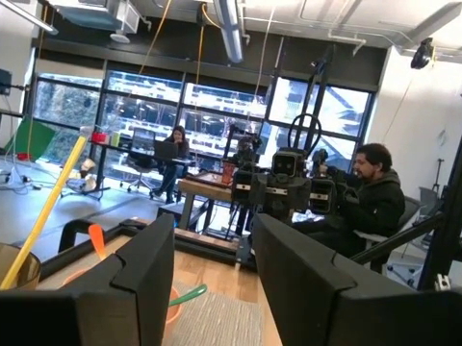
Is the green utensil seen at <201, 288> less than 16 centimetres from the gripper's fingertips? Reply YES or NO. Answer: NO
